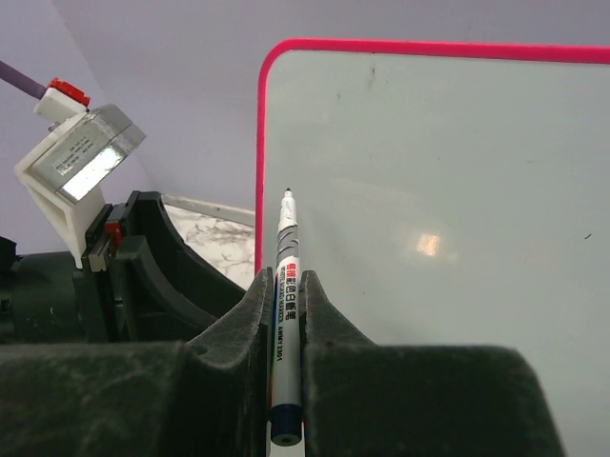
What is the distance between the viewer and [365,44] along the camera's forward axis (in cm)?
18.4

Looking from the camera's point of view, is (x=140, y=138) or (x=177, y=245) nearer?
(x=140, y=138)

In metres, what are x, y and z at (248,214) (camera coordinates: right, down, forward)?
(-0.120, -0.034, 0.756)

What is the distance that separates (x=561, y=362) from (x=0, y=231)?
77.7 centimetres

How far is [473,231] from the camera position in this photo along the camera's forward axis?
0.179 metres

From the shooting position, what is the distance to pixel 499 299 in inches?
7.09

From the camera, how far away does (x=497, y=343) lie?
187mm

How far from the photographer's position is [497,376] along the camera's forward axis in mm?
33

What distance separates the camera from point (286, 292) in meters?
0.130

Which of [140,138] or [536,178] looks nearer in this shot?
[536,178]

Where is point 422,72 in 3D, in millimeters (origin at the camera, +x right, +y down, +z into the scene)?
(53, -74, 172)

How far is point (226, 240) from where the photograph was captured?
704 millimetres

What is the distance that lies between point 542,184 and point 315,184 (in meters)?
0.116

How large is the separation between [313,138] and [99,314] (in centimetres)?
14.8

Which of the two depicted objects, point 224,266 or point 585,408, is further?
point 224,266

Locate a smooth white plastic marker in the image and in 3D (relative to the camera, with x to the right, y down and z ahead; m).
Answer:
[285,238], at (-0.010, 0.003, 0.167)

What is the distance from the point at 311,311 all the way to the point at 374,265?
119 millimetres

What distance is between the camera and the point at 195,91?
2.040ft

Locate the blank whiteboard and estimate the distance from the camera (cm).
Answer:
(429,190), 18.6 cm
